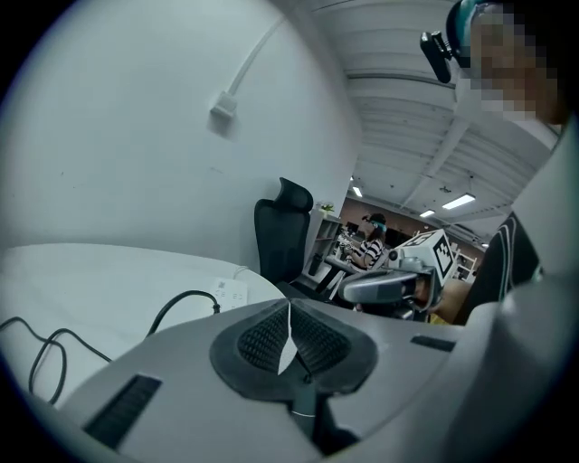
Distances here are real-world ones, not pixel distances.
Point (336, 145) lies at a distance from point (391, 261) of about 1461 millimetres.
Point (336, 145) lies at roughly 1260 millimetres from the camera.
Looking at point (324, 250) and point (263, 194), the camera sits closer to point (263, 194).
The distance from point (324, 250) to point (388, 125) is 2126 millimetres.
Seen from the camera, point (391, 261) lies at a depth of 202 millimetres.
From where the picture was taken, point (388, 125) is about 1454 millimetres away.
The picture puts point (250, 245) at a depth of 857 millimetres.
